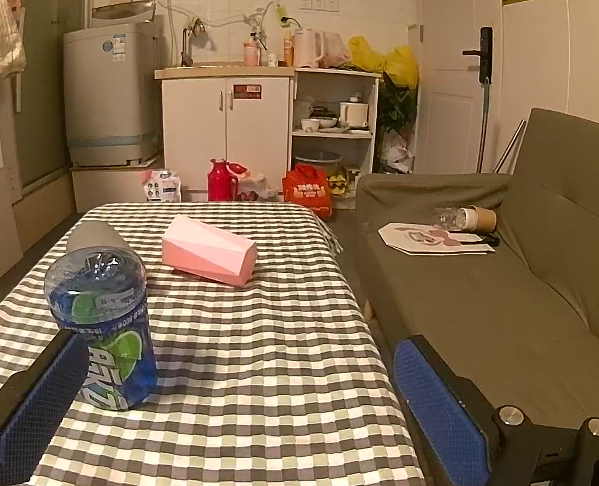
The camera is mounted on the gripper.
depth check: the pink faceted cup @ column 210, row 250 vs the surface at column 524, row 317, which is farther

The surface at column 524, row 317, I'd say.

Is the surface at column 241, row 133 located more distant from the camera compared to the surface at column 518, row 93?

yes

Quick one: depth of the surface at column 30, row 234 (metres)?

The depth is 1.44 m.

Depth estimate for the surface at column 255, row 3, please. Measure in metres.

Approximately 1.94 m.

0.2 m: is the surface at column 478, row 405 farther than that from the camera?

no

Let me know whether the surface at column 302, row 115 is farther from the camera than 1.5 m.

yes

